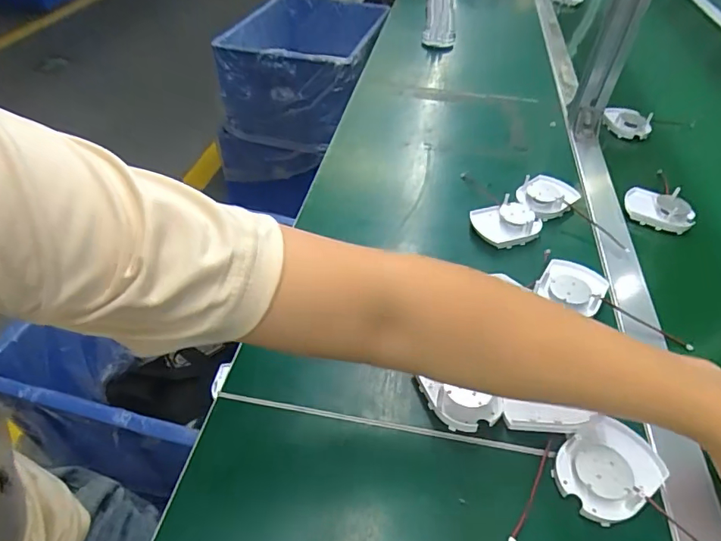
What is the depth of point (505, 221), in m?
0.546
